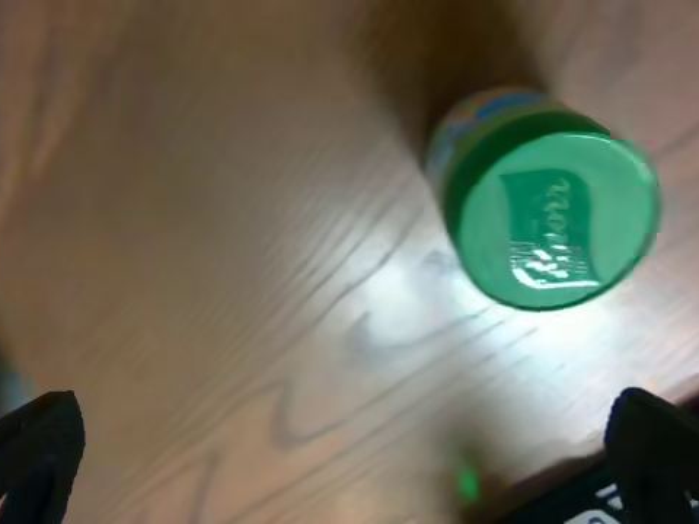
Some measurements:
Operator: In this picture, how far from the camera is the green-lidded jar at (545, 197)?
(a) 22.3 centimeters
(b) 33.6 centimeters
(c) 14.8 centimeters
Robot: c
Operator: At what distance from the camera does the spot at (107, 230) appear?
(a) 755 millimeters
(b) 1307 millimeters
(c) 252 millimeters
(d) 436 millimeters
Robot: c
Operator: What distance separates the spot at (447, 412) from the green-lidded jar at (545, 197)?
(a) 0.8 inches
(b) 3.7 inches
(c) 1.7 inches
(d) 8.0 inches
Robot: d
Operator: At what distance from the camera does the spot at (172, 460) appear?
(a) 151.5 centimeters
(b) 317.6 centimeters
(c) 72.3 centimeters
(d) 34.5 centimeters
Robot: d
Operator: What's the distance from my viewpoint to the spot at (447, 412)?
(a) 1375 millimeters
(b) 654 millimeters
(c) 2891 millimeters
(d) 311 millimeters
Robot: d
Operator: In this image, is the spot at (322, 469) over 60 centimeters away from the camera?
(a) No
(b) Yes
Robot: a
